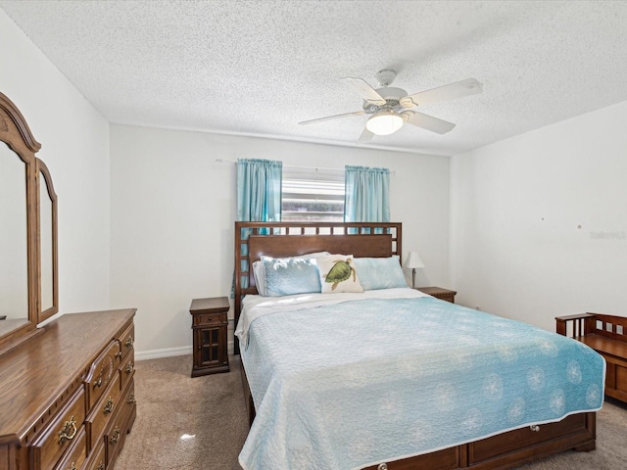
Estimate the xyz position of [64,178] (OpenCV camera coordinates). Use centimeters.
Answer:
(-185, -42, 229)

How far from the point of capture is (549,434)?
1.87 m

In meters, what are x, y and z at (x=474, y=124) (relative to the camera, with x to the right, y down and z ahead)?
(1.73, -1.19, 3.32)

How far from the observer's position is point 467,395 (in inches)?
65.8

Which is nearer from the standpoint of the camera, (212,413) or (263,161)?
(212,413)

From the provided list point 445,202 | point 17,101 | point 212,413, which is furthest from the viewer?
point 445,202

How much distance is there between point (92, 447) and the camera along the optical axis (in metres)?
1.42

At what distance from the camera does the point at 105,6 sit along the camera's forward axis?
5.23 ft

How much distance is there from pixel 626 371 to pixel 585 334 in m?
0.48

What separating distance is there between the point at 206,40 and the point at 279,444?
222cm

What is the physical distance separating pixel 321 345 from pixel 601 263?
2.84m

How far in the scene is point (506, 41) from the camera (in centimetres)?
184

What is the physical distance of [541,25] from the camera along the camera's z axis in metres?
1.70

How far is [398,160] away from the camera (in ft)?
14.6

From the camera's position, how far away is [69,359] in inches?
53.1

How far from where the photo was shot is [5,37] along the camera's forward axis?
1628 mm

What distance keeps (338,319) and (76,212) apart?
228 centimetres

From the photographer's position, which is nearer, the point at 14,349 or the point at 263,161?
the point at 14,349

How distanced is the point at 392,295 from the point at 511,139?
2.45m

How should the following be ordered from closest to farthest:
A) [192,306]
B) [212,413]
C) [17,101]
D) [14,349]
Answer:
[14,349] → [17,101] → [212,413] → [192,306]

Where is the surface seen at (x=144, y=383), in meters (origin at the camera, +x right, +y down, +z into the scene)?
(-1.57, 1.37, 2.86)

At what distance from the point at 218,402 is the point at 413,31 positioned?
299 cm
